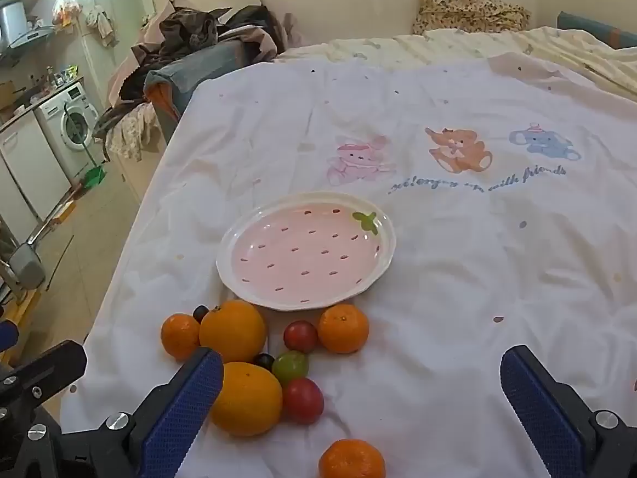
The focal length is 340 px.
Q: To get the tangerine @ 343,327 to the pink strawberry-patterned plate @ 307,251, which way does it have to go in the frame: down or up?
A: up
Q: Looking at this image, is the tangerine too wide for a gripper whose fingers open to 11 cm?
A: nope
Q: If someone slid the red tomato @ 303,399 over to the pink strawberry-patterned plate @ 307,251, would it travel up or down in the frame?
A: up
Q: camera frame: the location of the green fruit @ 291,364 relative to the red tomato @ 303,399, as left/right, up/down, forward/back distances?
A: left: 1.4 cm; up: 1.7 cm; forward: 3.1 cm
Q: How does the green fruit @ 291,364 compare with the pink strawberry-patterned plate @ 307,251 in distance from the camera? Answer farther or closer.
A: closer
